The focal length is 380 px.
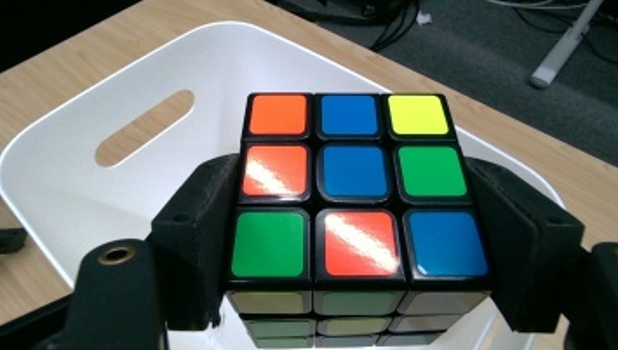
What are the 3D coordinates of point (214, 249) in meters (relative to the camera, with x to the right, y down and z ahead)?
(-0.019, 0.015, 0.078)

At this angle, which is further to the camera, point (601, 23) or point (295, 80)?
point (601, 23)

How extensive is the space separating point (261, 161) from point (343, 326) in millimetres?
48

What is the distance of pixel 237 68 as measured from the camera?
0.293 m

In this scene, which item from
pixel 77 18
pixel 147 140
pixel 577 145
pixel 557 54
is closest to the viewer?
pixel 147 140

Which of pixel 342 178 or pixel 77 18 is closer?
pixel 342 178

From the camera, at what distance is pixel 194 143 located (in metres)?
0.318

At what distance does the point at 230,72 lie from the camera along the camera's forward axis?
0.966 ft

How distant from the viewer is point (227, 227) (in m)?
0.086

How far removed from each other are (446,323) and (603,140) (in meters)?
1.472

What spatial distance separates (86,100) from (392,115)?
0.199 m

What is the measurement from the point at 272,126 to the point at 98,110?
0.181m

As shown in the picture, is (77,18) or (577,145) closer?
(77,18)

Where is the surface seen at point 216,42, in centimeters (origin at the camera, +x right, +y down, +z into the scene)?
(-6.7, -9.5, 27.3)

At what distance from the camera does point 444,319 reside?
0.095 m

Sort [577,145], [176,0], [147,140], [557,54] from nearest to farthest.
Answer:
[147,140]
[176,0]
[577,145]
[557,54]

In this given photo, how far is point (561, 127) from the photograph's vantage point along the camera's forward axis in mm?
1248

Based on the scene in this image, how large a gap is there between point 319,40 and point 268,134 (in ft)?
1.390

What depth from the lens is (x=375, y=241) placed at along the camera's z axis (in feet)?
0.275

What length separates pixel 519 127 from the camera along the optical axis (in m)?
0.405

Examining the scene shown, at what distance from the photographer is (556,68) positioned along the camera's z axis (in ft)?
4.463

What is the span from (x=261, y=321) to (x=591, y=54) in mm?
1857

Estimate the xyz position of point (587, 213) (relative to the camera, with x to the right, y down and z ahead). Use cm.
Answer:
(25.9, 3.6, 34.4)
